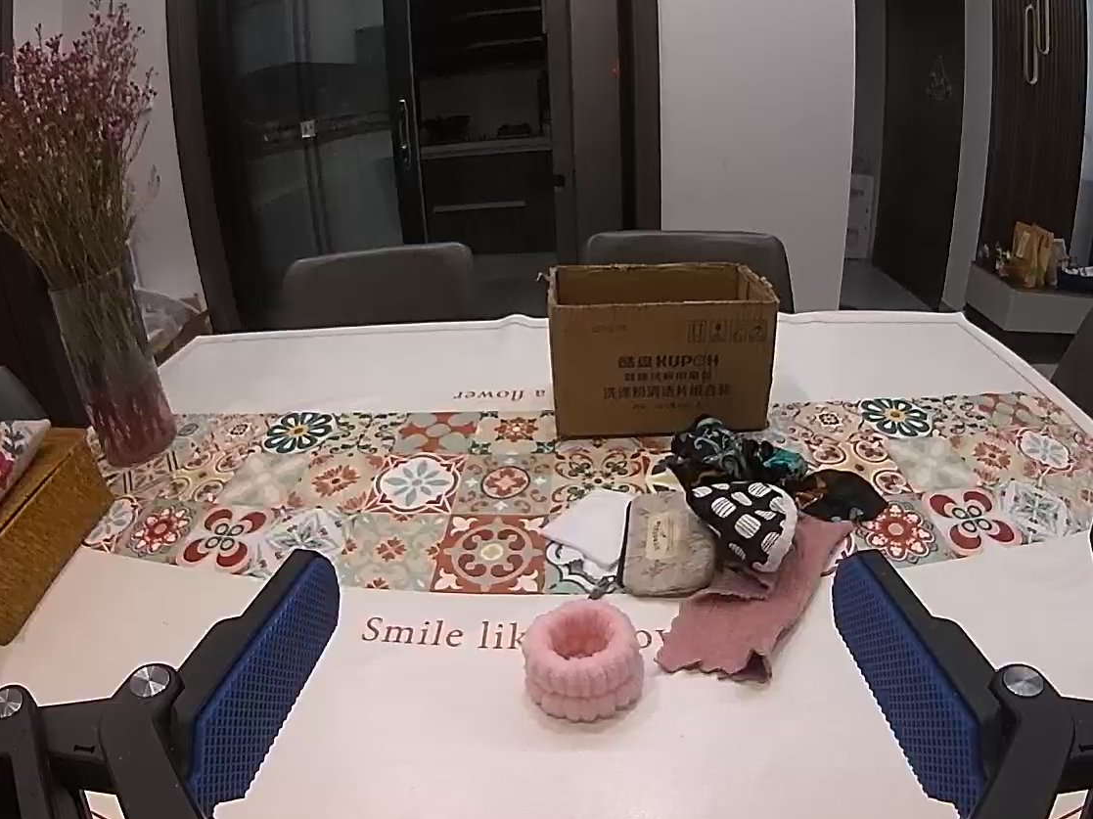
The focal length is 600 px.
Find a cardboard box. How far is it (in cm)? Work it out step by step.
Location: (649, 347)
Edge pixels: (551, 352), (774, 347)
Size in the image = sqrt((774 - 551)**2 + (352 - 347)**2) = 223 px
Physical size ~ 23.2 cm
Distance = focal length * physical size / size in the image = 600 * 23.2 / 223 = 62.4 cm
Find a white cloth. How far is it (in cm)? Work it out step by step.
Location: (589, 528)
Edge pixels: (555, 518), (624, 531)
Size in the image = sqrt((624 - 555)**2 + (531 - 518)**2) = 70 px
Physical size ~ 6.4 cm
Distance = focal length * physical size / size in the image = 600 * 6.4 / 70 = 54.9 cm
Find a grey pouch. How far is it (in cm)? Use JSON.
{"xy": [670, 550], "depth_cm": 47.1}
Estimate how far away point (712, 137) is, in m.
1.619
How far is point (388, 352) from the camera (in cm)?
89.1
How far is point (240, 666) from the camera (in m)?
0.074
